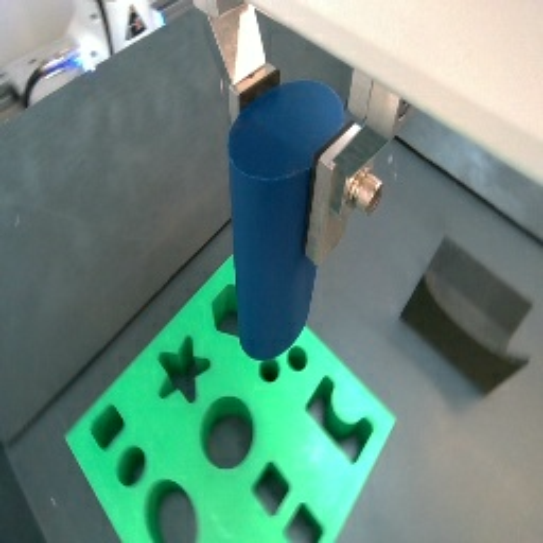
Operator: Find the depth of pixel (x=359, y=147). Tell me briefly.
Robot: It's about 4.5 inches away.
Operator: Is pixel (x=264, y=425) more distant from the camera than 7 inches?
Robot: yes
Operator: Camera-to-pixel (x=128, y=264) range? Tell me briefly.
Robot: It's about 16.4 inches away.
